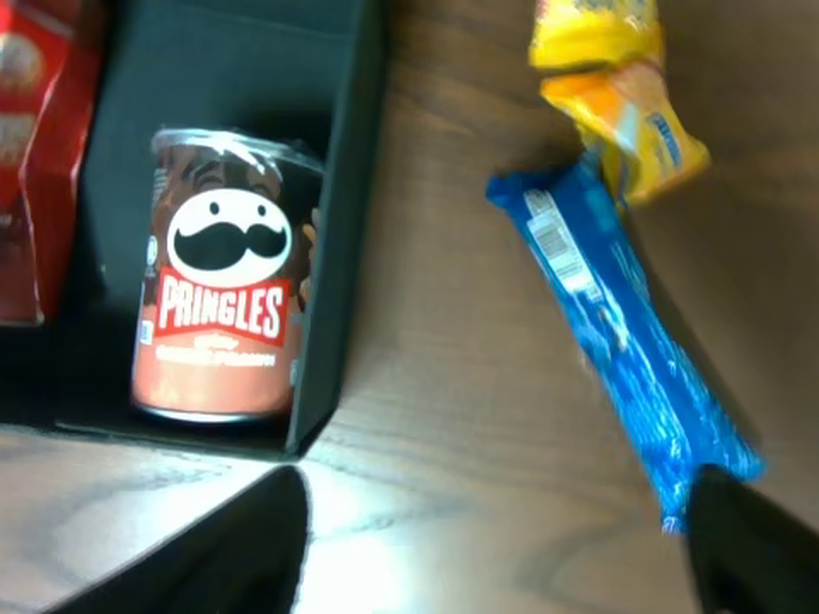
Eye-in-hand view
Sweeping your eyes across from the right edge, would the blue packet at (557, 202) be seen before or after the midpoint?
before

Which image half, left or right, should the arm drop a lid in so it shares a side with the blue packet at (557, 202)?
right

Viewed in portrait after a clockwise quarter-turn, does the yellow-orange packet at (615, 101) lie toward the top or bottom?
bottom

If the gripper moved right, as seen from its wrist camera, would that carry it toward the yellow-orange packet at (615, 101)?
yes

